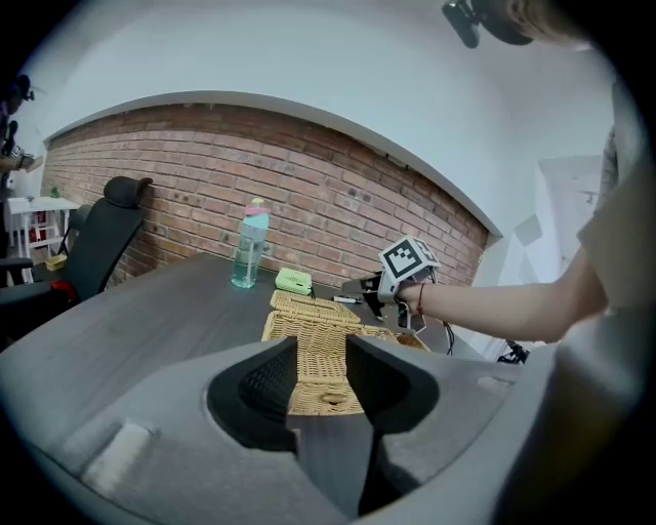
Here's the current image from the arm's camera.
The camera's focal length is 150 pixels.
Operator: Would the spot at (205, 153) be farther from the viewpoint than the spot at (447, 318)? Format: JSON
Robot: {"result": true}
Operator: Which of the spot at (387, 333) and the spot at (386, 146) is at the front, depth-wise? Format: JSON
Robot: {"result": "spot at (387, 333)"}
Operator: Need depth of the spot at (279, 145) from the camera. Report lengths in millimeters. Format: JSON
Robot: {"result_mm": 563}
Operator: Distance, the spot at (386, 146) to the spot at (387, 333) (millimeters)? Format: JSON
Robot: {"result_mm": 694}
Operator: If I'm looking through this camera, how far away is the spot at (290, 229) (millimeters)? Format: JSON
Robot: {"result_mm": 653}
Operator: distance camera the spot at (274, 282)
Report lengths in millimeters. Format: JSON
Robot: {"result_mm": 573}
